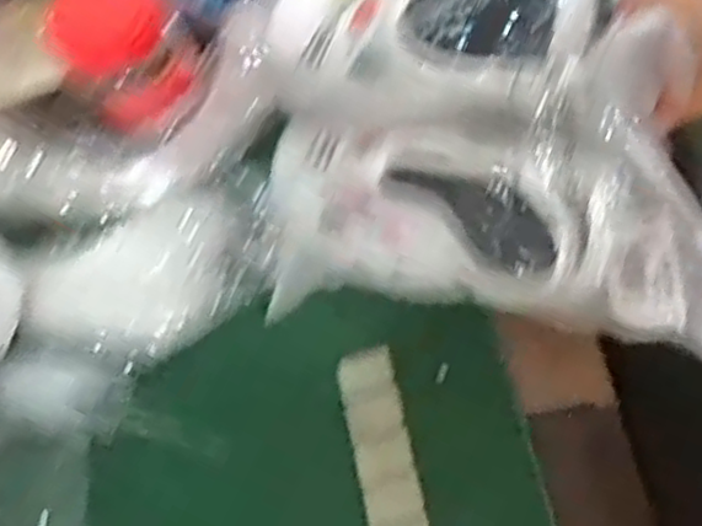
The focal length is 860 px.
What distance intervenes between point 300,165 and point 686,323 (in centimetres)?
27.7

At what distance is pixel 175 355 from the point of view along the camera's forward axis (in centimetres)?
71.9

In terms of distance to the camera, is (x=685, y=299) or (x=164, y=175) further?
(x=164, y=175)

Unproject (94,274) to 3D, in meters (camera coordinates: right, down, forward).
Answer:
(-0.205, 0.006, 0.757)

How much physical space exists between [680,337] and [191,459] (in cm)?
39.5

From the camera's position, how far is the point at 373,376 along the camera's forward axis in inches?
26.65

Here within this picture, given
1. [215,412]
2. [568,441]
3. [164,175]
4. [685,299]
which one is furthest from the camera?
[164,175]

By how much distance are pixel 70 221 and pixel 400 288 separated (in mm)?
337

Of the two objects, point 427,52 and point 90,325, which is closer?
point 427,52

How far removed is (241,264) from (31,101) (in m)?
0.259

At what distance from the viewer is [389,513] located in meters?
0.645

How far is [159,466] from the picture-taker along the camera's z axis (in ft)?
2.297

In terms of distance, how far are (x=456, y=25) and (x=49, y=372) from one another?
43.9 cm

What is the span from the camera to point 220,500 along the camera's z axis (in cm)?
70.2

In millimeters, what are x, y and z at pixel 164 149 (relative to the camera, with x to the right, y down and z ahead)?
(-161, -102, 789)

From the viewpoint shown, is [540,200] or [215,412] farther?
[215,412]

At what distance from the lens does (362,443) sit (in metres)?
0.663

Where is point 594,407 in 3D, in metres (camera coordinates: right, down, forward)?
(0.182, 0.107, 0.643)

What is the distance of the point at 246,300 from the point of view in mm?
720

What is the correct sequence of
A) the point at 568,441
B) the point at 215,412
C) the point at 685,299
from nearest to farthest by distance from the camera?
the point at 685,299, the point at 568,441, the point at 215,412

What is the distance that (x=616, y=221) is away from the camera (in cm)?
45.5

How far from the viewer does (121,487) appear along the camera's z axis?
0.696 metres
